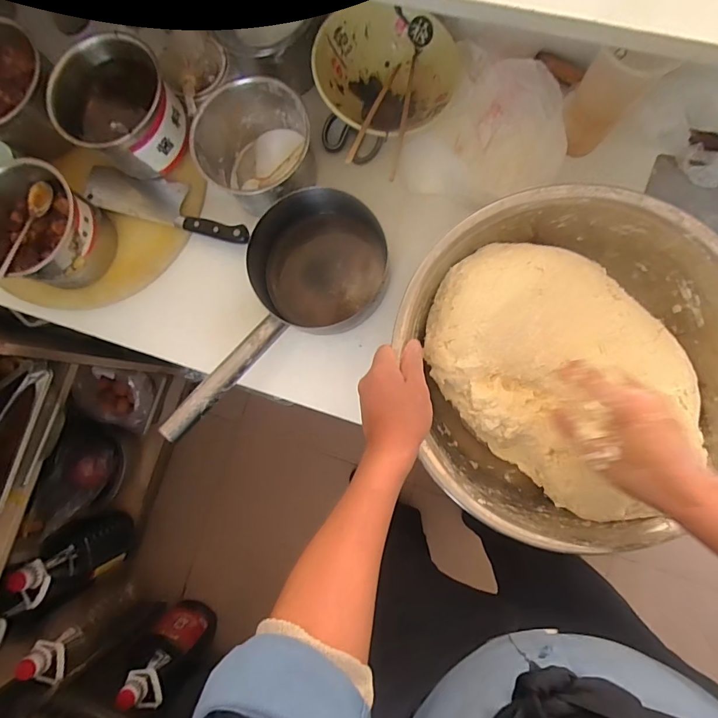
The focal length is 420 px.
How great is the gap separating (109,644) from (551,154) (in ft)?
4.574

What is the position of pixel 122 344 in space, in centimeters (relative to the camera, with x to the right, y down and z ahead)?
(-34.9, -2.1, 61.6)

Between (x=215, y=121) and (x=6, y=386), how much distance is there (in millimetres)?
550

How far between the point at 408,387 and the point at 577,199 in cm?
27.9

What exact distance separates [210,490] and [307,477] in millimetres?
306

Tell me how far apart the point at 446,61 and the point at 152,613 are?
1417 millimetres

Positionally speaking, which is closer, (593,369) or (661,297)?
(593,369)

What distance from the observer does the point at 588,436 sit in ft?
1.246

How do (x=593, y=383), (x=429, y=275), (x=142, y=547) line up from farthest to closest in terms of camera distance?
(x=142, y=547)
(x=429, y=275)
(x=593, y=383)

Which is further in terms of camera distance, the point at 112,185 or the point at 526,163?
the point at 112,185

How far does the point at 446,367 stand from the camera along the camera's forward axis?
1.609ft

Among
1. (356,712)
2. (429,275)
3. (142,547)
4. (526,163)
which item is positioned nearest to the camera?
(356,712)

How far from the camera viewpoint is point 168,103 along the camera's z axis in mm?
553

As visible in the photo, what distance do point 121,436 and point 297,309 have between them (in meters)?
0.802

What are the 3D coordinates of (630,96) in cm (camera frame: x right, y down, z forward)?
(31.6, -30.6, 48.5)

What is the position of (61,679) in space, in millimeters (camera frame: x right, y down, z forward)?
(-645, 693, 901)

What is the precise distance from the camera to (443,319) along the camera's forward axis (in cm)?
49.4

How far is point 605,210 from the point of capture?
46.7cm

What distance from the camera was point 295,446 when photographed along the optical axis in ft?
4.540

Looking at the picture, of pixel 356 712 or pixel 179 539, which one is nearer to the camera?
pixel 356 712

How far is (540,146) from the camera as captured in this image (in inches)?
22.14

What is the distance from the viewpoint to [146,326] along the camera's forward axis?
62.1 cm

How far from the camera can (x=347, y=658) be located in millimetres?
292
